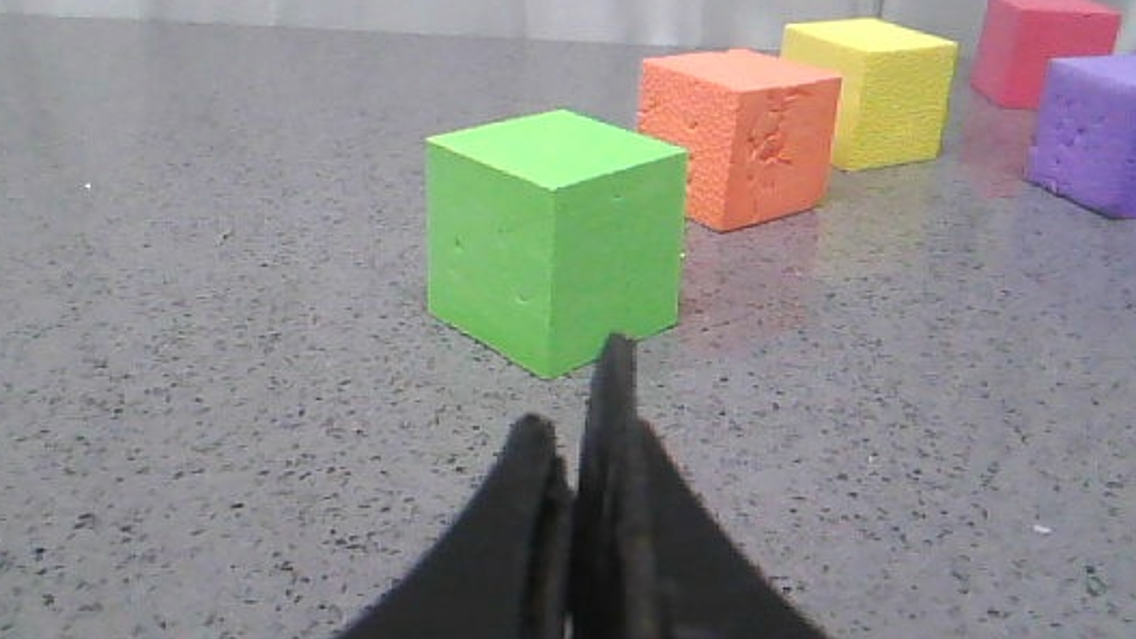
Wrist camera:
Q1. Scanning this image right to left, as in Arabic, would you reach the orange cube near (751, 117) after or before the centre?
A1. Before

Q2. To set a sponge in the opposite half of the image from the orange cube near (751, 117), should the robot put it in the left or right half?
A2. Left

